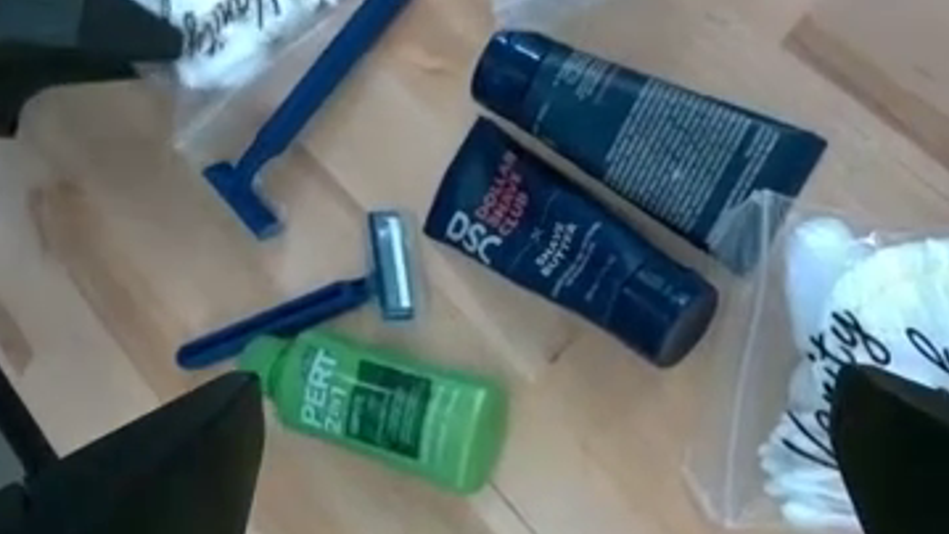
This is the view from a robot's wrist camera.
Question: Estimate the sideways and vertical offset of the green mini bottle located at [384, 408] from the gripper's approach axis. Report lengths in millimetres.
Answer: left 44 and down 84

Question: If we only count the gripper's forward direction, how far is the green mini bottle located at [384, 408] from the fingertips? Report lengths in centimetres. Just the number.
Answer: 15.0

